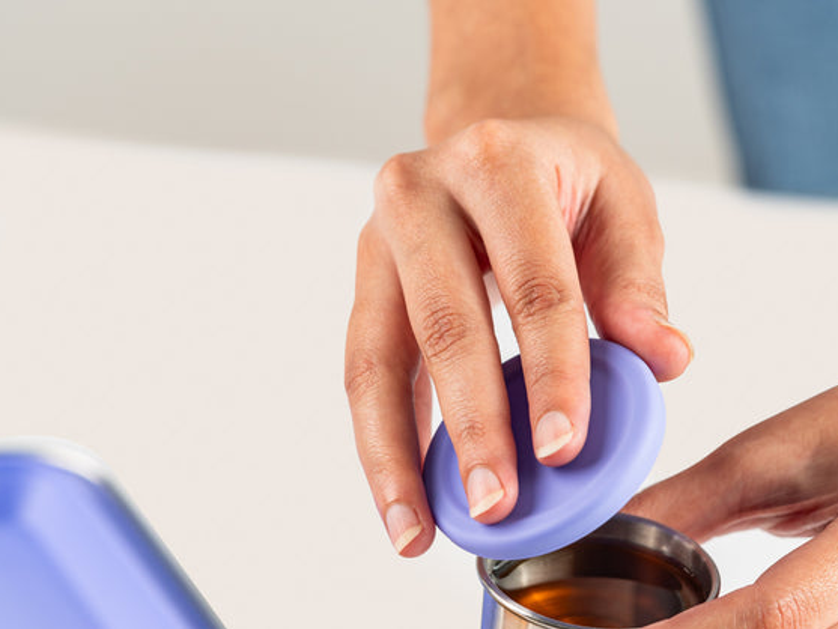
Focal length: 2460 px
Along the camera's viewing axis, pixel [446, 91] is 35 inches out.
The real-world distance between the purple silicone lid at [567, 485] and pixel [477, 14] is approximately 12 inches.
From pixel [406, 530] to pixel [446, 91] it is 10 inches.
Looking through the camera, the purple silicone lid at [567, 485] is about 25 inches away.
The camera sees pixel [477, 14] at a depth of 35 inches.
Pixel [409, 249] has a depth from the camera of 28 inches.
